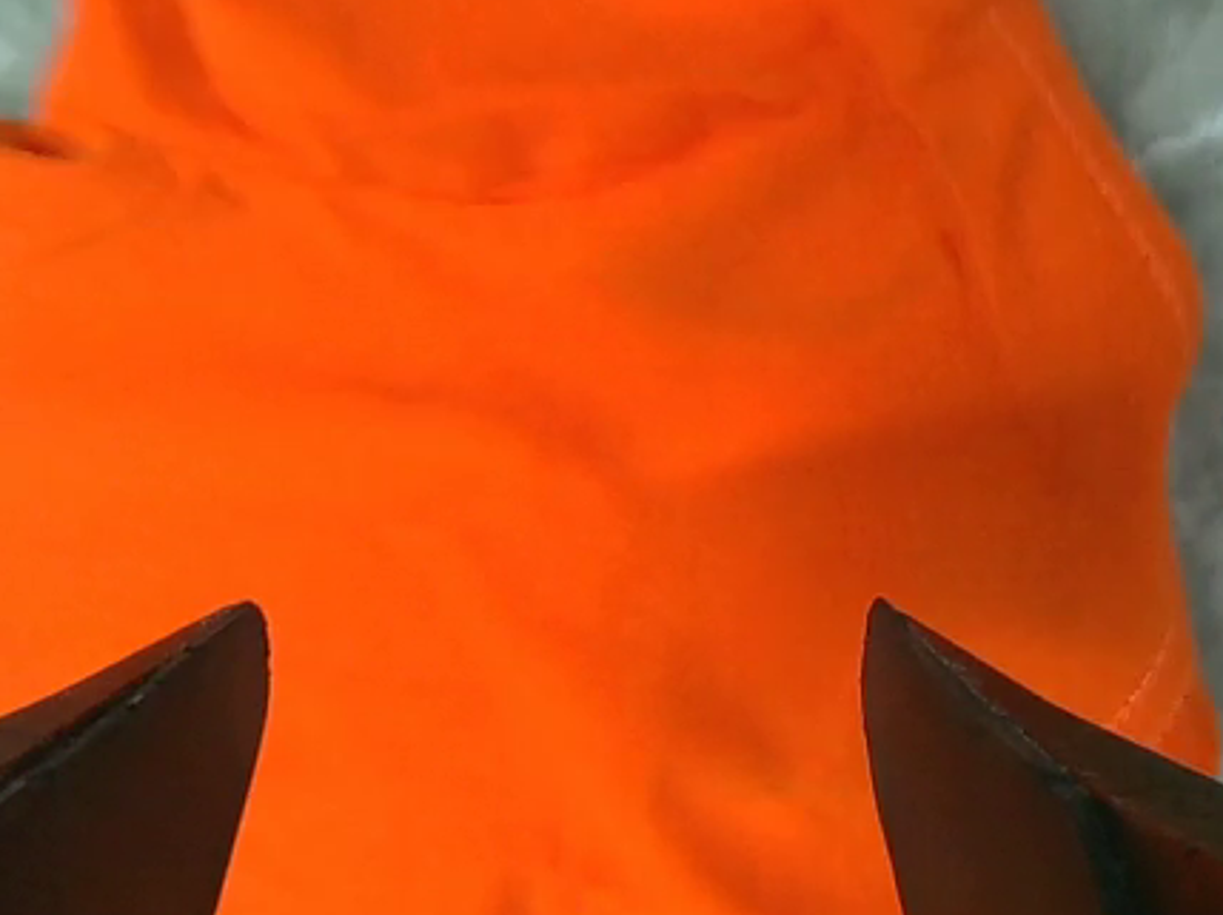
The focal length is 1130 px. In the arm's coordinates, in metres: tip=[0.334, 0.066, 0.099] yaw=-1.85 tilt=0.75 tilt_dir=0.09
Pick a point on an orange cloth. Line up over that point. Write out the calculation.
Orange cloth: at (565, 257)
Where the gripper would land: (704, 521)
Error right in the picture ≈ -0.026 m
Error up in the picture ≈ 0.051 m
Picture right, in the arm's axes = (cos(yaw), sin(yaw)) = (cos(-1.85), sin(-1.85)) = (-0.276, -0.961)
Picture up, in the arm's axes = (-sin(yaw), cos(yaw)) = (0.961, -0.276)
Move = error right * picture right + error up * picture up = -0.026 * (-0.276, -0.961) + 0.051 * (0.961, -0.276) = (0.056, 0.011) m
Target = tip + move = (0.334, 0.066) + (0.056, 0.011) = (0.390, 0.077) m
Length of the move = sqrt(0.056^2 + 0.011^2) = 0.057 m
Lined up before moving (within 0.02 m)? 0.057 >= 0.02, so no
